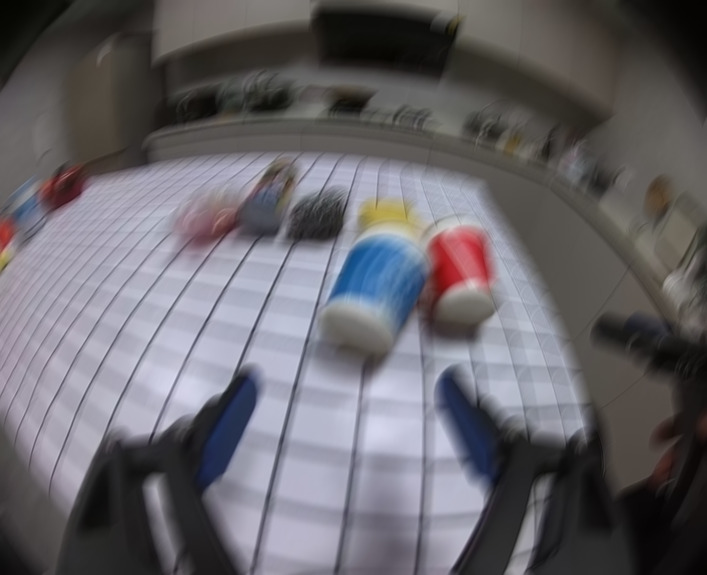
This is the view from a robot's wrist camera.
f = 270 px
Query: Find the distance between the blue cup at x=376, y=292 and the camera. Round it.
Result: 17 centimeters.
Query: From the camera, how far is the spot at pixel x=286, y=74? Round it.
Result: 148 centimeters.
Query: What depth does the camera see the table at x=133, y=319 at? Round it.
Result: 20 centimeters.
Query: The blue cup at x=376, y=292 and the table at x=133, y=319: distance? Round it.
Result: 23 centimeters.
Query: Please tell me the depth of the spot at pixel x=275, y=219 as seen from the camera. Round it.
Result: 28 centimeters.
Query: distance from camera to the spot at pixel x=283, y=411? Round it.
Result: 16 centimeters.
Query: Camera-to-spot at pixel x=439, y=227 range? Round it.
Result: 23 centimeters.
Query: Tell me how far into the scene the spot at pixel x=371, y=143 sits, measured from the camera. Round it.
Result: 139 centimeters.
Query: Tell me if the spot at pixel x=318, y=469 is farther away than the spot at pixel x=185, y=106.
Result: No.
